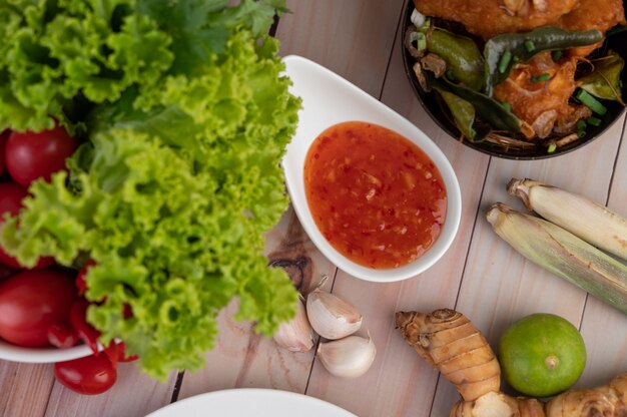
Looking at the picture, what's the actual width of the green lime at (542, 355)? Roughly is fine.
5 cm.

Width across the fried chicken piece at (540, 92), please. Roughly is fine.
4 cm.

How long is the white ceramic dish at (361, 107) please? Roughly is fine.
13 cm.

